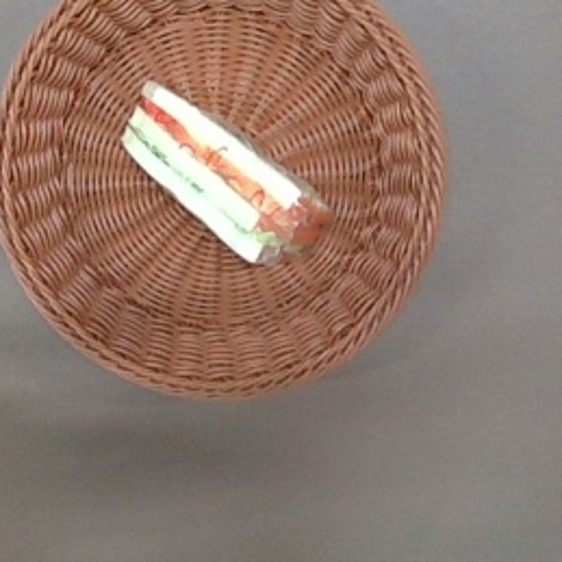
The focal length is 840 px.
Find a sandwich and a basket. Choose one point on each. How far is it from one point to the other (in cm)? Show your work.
Sandwich: at (220, 174), depth ≈ 50.1 cm
Basket: at (77, 270), depth ≈ 58.9 cm
Difference across the image ≈ 11.5 cm
Depth difference = 58.9 - 50.1 = 8.8 cm
Distance = √(difference across the image² + depth difference²) = √(11.5² + 8.8²) = 14.5 cm
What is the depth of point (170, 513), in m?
0.669
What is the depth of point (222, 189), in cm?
49.8
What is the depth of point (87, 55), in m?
0.549
